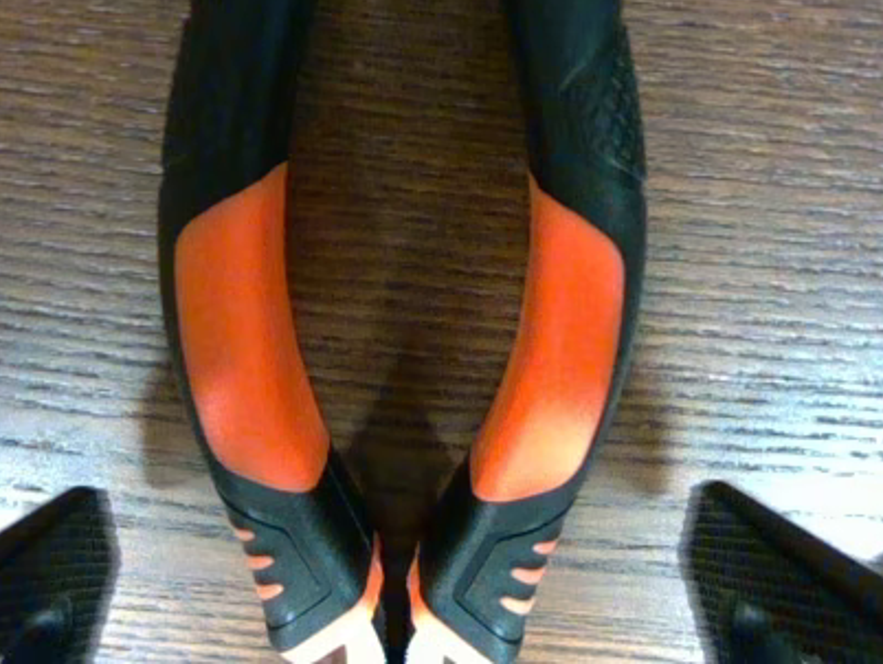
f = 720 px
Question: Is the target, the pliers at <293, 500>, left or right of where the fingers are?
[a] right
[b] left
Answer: b

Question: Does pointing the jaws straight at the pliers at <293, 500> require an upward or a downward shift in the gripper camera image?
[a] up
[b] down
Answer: a

